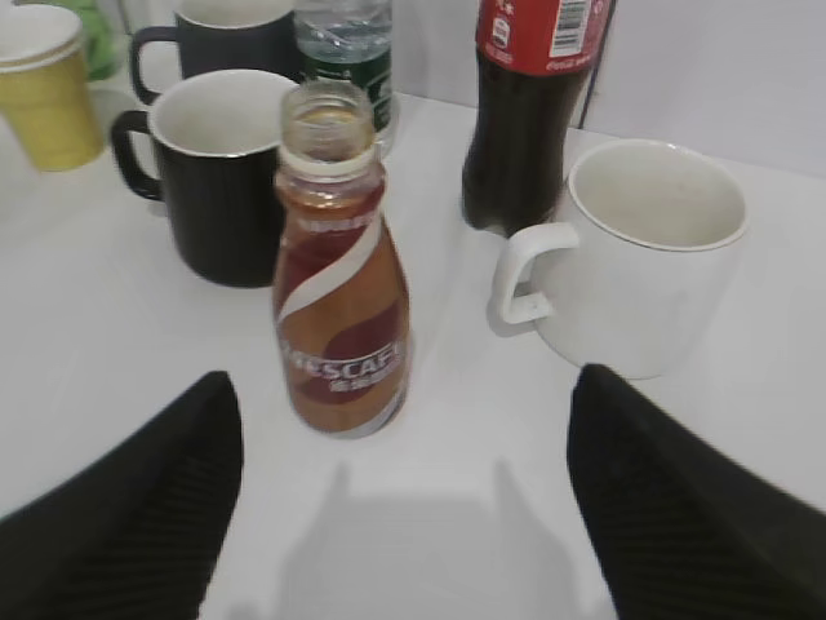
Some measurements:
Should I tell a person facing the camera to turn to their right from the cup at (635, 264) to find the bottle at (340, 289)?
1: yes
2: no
1: yes
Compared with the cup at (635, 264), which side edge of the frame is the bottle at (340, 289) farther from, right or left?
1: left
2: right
2: right
